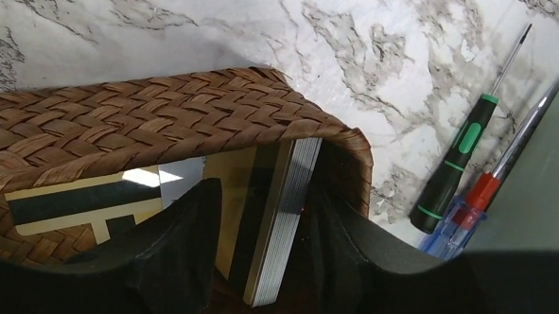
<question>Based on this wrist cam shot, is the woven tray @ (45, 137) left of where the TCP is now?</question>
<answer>yes</answer>
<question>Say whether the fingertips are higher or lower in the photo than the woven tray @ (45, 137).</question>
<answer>lower</answer>
